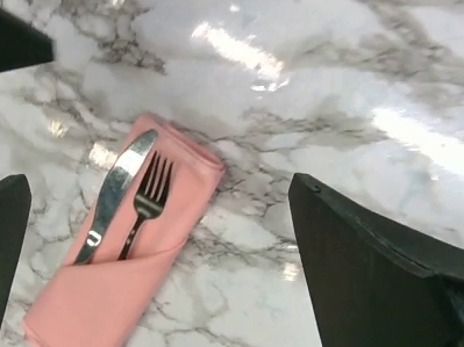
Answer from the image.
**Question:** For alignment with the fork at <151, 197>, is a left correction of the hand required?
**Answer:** Yes

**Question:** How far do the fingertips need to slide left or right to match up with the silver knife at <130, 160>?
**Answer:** Left 3 centimeters

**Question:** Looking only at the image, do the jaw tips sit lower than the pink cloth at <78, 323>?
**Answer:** No

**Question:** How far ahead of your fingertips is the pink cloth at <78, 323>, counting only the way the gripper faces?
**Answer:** 4 centimeters

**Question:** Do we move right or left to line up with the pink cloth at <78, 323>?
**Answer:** Left

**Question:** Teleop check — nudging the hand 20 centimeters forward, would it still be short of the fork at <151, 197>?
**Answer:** No

